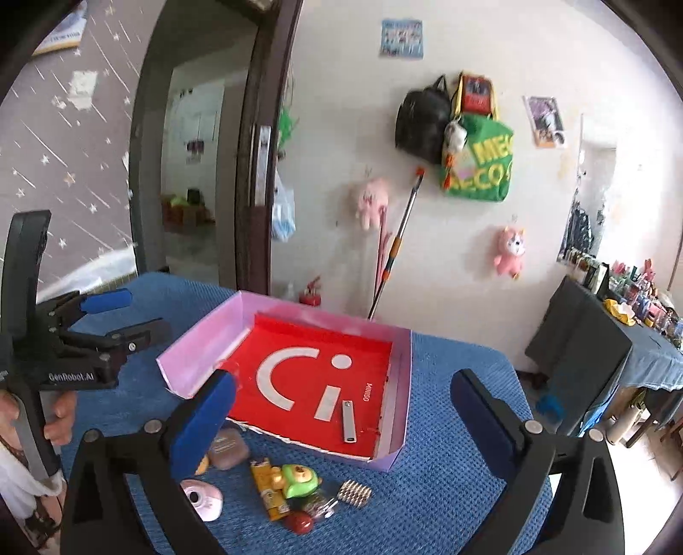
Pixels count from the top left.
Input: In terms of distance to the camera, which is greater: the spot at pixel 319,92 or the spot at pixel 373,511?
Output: The spot at pixel 319,92
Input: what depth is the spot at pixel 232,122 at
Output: Approximately 1128 mm
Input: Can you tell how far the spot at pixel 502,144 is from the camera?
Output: Approximately 791 mm
